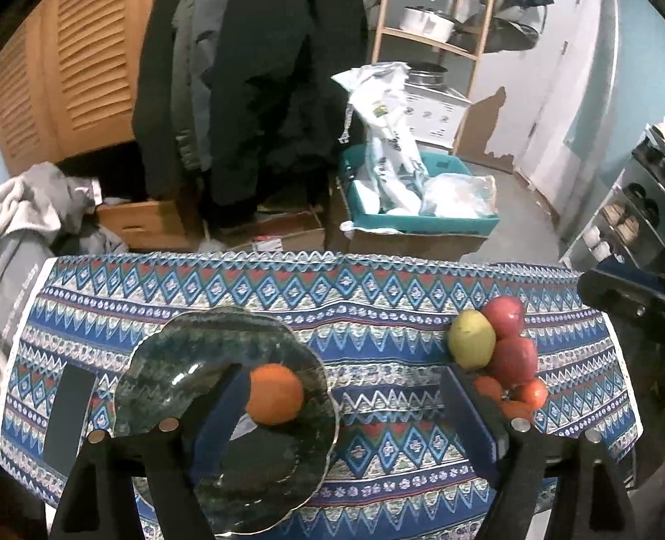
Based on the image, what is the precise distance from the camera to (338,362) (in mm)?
300

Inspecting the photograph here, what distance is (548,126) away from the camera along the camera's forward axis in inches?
48.85

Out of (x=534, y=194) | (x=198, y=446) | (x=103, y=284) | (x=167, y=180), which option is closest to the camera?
(x=198, y=446)

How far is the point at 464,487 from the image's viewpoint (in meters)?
0.22

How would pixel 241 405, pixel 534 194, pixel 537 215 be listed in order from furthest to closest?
pixel 534 194 → pixel 537 215 → pixel 241 405

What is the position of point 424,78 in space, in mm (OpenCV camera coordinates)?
(269, -584, 679)

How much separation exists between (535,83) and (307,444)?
2.03 m

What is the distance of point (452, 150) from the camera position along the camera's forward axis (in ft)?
2.43

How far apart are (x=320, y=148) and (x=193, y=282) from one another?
0.39 metres

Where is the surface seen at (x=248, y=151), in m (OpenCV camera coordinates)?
(-0.164, -0.233, 0.502)

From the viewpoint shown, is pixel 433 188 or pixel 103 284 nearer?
pixel 103 284

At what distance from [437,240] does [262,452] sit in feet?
1.74

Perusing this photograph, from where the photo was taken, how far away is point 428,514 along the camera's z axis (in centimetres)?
19.6

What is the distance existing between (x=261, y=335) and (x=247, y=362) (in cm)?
3.7

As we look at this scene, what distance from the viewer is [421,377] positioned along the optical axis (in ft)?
1.02

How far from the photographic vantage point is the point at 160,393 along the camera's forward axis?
256 millimetres

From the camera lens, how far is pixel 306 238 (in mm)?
752

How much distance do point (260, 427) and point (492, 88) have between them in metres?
1.85

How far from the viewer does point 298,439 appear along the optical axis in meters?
0.25

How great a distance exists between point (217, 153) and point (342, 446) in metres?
0.51

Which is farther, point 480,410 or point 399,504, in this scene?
point 399,504

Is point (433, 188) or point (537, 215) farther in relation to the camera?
point (537, 215)

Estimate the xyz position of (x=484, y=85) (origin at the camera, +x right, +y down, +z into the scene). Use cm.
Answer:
(84.9, -108.6, 119.6)
